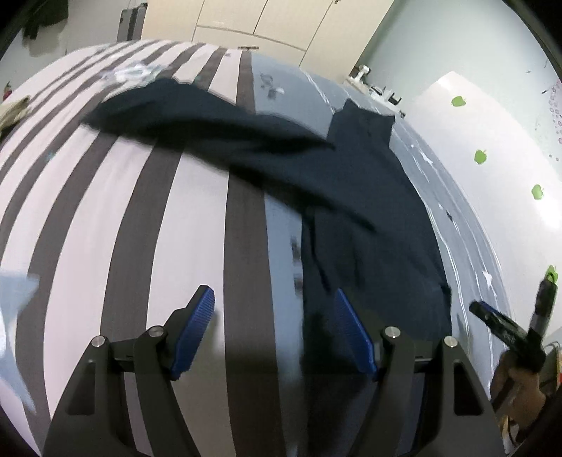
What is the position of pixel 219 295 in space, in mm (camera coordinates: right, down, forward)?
(-45, 53, 160)

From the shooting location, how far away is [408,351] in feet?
0.188

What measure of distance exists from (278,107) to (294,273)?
0.355 meters

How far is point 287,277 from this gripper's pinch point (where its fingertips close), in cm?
6.2

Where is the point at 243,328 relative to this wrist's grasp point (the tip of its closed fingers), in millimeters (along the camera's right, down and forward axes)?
(-25, 42, 21)

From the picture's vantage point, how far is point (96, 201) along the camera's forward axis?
15.7cm

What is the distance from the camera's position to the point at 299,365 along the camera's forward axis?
0.484ft

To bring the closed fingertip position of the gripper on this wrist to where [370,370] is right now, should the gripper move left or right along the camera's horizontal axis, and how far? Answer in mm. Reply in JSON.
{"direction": "right", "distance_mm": 33}

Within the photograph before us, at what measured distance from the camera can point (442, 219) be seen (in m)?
0.438

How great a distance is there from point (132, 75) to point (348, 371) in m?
0.645

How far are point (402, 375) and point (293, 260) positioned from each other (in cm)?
15.8

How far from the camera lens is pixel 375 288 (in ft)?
0.669

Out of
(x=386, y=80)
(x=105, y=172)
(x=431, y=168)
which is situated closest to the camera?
(x=105, y=172)

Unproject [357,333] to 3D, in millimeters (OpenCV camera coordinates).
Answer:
(34, 44, 78)

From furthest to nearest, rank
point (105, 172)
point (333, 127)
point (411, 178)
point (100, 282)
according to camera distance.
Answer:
point (411, 178) → point (333, 127) → point (105, 172) → point (100, 282)

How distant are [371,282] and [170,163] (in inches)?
10.07

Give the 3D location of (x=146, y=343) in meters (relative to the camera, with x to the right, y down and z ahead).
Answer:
(-0.048, 0.043, 0.061)

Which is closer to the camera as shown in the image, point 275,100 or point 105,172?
point 105,172

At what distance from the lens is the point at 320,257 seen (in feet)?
0.674

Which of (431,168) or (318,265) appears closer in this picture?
(318,265)

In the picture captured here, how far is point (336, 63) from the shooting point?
1.201 metres

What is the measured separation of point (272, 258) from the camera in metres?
0.196

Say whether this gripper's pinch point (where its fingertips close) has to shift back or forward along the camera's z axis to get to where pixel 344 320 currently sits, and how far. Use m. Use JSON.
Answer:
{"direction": "back", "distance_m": 0.036}

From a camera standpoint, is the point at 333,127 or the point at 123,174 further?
the point at 333,127

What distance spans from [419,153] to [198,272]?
2.937 ft

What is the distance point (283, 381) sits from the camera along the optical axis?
13.6cm

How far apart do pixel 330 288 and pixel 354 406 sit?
0.118 meters
